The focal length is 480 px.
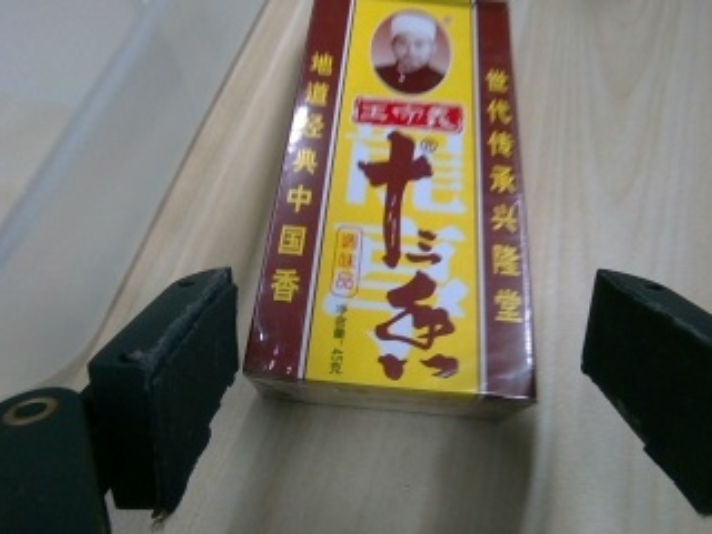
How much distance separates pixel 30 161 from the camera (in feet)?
0.464

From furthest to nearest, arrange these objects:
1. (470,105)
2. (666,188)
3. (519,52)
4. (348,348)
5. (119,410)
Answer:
(519,52), (666,188), (470,105), (348,348), (119,410)

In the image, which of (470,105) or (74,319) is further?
(470,105)

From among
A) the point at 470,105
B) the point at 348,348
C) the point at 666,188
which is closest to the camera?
the point at 348,348

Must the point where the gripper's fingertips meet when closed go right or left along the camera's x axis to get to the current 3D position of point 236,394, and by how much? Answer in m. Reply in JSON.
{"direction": "left", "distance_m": 0.041}

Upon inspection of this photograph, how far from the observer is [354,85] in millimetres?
129

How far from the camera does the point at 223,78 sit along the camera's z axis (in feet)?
0.522

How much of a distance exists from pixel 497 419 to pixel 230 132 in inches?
4.44

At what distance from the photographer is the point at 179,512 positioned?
106 millimetres

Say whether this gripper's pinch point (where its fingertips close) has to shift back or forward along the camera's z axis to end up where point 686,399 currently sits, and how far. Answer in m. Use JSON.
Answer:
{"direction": "back", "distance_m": 0.044}

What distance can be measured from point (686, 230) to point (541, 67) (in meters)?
0.073

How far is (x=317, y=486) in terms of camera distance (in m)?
0.109

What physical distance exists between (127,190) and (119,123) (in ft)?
0.059

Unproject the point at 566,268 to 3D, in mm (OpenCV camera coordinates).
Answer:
(60, 0, 135)

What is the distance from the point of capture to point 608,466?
0.370 feet

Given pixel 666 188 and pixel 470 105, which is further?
pixel 666 188

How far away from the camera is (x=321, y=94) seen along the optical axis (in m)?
0.127

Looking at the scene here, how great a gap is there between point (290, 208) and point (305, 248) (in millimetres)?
11

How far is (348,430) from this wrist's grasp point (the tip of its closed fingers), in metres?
0.035

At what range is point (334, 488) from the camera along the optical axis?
0.109 meters

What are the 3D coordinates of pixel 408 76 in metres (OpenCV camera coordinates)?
(0.014, -0.052, 0.130)

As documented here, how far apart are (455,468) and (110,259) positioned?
0.093 m

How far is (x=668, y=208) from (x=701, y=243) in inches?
0.55

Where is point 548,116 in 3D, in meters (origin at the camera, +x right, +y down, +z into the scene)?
(0.064, -0.050, 0.158)

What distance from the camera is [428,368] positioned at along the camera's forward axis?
0.320ft

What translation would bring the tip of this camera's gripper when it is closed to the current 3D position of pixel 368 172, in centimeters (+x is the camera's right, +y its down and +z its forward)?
(-1.0, -3.0, 0.4)

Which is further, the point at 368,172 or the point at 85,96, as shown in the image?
the point at 85,96
